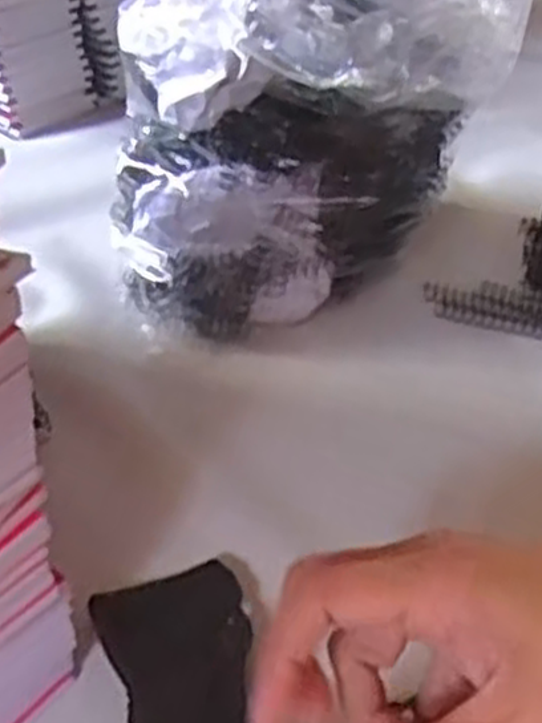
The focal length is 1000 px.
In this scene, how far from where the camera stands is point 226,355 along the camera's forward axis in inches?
23.39

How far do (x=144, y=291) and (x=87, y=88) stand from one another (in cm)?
35.1

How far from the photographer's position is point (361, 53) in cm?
44.5

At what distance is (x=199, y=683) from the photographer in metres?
0.407

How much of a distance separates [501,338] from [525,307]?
0.030 m

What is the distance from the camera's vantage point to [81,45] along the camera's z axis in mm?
855

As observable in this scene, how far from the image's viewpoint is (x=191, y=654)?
0.416m

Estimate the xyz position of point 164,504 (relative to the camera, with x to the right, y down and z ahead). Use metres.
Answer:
(-0.052, 0.068, 0.505)

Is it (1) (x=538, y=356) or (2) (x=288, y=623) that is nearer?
(2) (x=288, y=623)

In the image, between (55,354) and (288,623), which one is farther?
(55,354)

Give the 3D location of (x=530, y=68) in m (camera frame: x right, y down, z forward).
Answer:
(0.238, -0.267, 0.880)

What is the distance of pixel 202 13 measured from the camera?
20.26 inches

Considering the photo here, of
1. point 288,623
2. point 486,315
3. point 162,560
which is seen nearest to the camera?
point 288,623

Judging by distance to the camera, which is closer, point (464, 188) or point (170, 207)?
point (170, 207)

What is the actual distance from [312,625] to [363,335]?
32.0cm

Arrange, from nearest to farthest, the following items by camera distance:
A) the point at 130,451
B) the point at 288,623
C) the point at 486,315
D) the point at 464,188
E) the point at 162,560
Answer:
the point at 288,623 → the point at 162,560 → the point at 130,451 → the point at 486,315 → the point at 464,188

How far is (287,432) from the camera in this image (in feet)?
1.767

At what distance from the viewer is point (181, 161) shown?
568 mm

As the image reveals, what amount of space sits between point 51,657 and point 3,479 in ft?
0.301

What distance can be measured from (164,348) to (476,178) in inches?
11.33

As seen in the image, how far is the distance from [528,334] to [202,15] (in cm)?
26.0

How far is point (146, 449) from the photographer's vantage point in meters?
0.540

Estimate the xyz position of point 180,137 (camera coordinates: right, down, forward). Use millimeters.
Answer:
(-52, -127, 558)
